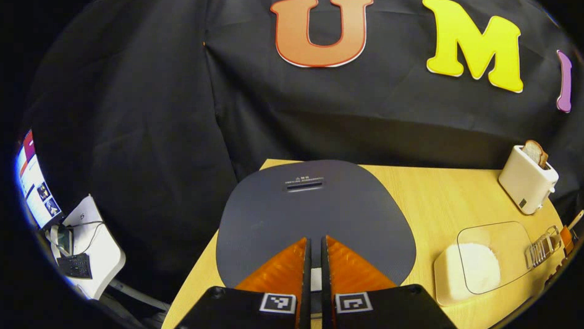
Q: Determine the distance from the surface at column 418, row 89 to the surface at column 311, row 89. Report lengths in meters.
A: 0.299 meters
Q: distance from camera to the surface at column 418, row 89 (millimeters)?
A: 394 millimeters
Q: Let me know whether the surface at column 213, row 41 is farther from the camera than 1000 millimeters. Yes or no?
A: No
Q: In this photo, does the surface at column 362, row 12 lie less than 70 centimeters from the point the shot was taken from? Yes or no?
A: Yes
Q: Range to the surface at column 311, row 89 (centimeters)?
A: 52.1 centimeters
